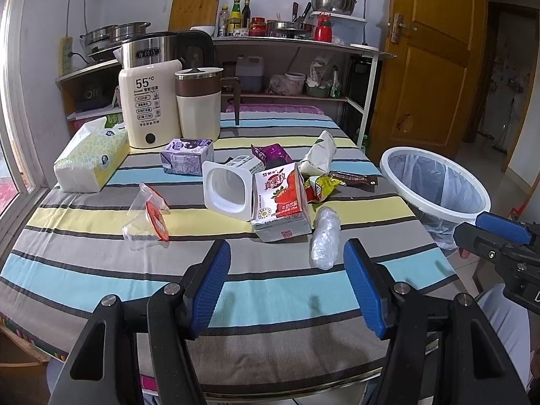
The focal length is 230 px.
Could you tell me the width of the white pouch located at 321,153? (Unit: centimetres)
3.6 cm
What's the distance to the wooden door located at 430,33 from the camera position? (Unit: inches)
37.6 in
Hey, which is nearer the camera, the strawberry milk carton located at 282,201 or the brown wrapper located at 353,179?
the strawberry milk carton
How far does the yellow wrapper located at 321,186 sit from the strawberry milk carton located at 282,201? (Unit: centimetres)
7.2 cm
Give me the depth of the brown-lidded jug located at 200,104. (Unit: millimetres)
362 mm
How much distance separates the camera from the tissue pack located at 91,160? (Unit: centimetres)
24.7 cm
